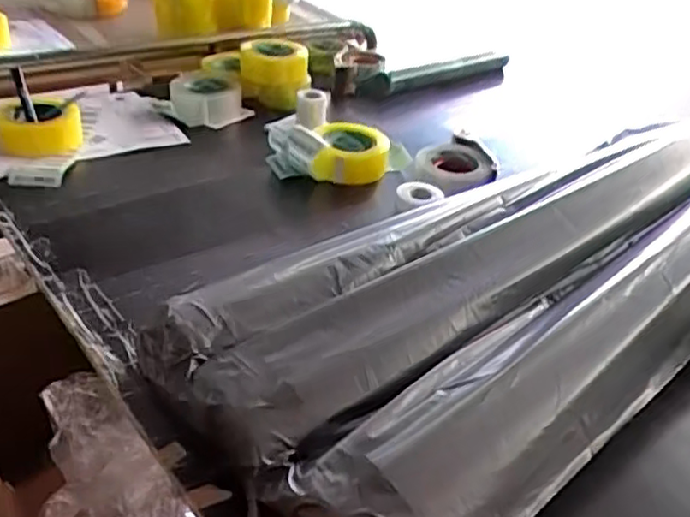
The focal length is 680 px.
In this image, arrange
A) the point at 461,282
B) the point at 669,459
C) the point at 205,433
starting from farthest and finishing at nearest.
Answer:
the point at 669,459 > the point at 461,282 > the point at 205,433

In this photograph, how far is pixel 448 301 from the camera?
2.126ft

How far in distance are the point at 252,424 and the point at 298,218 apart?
56.3 centimetres

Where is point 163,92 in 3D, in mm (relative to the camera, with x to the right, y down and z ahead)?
(-348, -317, 1308)

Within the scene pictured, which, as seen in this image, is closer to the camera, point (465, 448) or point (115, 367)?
point (465, 448)

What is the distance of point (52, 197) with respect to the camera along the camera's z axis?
963 mm

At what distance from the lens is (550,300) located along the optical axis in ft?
2.28

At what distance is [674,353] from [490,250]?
0.649 ft

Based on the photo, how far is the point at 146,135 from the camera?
45.57 inches

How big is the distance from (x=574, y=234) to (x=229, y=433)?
0.43m

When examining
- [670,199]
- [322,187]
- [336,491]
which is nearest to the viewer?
[336,491]

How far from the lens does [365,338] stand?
1.973 feet

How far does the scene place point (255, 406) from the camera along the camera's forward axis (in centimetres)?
53.8

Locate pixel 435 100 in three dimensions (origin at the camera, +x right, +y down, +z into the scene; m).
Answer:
(0.192, -0.336, 1.457)

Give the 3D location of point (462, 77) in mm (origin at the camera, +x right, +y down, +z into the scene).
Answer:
(253, -389, 1470)

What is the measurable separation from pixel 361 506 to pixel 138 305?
1.439 ft

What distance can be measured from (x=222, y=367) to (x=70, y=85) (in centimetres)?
84.3

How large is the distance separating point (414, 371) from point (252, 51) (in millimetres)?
887

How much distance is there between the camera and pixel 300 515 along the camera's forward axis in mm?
493

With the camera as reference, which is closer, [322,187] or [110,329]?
[110,329]

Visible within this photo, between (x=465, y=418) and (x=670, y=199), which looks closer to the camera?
(x=465, y=418)

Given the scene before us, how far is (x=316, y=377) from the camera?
56.7 cm

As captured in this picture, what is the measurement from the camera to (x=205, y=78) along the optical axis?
1.33 metres
